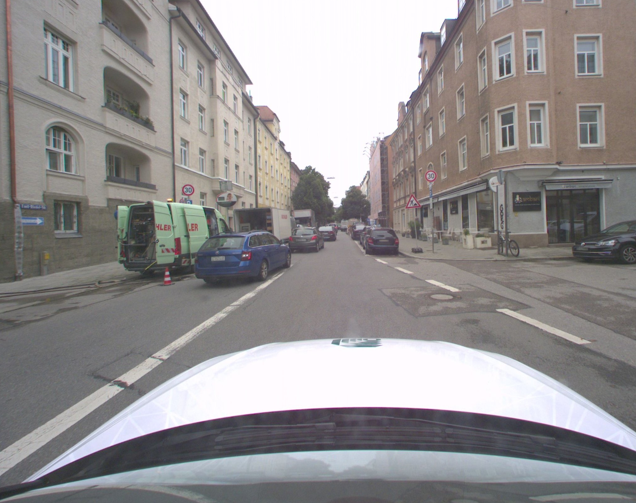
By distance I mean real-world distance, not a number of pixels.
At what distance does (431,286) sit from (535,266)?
16.1 ft

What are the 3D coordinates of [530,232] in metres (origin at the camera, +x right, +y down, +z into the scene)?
(10.24, -0.90, 13.37)

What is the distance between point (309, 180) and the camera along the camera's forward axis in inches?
2433

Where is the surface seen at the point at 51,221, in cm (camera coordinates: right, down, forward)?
(-1027, -126, 1304)

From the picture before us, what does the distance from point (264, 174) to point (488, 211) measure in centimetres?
3409

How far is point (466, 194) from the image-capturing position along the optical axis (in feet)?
62.4

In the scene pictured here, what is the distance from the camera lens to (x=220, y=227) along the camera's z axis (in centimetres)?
1427

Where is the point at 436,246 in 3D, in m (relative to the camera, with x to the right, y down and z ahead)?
(6.96, -0.29, 16.93)

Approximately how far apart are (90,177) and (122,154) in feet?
14.6

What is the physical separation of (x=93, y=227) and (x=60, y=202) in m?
1.70

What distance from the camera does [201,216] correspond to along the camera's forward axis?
12463 millimetres

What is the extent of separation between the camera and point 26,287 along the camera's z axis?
35.0ft

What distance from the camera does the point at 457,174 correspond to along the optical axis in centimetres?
1957

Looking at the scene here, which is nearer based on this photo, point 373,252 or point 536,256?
point 536,256

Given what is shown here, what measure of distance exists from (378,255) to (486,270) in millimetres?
6899

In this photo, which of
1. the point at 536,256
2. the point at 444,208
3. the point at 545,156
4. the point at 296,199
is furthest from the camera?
the point at 296,199

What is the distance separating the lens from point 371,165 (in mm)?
63361

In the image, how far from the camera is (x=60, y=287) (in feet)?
34.4

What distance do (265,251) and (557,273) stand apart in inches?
325

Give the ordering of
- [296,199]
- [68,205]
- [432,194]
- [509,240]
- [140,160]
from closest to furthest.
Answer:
[509,240] → [68,205] → [140,160] → [432,194] → [296,199]

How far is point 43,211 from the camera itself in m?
12.7

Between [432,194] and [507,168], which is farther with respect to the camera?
[432,194]
